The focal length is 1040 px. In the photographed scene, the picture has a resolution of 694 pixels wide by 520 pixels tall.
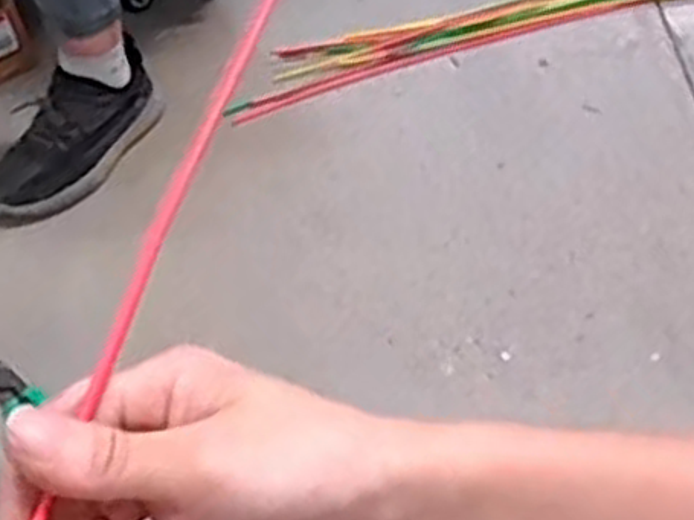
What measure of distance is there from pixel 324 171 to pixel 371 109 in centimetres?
13.0

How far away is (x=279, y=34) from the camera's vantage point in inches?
59.45

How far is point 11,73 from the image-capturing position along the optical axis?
1.449 metres

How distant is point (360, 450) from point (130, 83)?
1070 millimetres

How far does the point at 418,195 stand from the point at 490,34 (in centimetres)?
32.6

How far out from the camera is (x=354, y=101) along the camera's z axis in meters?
1.397

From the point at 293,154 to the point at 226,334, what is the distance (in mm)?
297

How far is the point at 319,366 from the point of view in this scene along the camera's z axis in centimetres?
108.8

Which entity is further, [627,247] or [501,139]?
[501,139]

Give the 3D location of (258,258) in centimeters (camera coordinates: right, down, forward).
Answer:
(-10.3, -0.2, 123.7)

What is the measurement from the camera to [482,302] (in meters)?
1.149

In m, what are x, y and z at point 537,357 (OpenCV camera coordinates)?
(0.202, 0.103, 1.095)

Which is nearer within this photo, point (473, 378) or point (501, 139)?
point (473, 378)

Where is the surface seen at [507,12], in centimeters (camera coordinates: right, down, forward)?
(23.5, -36.2, 149.8)

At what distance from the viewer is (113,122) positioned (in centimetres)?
133.7

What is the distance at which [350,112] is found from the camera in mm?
1385

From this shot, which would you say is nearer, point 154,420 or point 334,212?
point 154,420

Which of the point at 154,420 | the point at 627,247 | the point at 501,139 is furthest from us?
the point at 501,139

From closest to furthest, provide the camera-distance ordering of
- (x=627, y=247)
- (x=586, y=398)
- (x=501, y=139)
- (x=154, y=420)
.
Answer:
1. (x=154, y=420)
2. (x=586, y=398)
3. (x=627, y=247)
4. (x=501, y=139)

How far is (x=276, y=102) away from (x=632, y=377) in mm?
595

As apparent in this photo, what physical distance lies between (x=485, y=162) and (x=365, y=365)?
1.139ft

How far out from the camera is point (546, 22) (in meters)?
1.476

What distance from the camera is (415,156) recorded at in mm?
1321
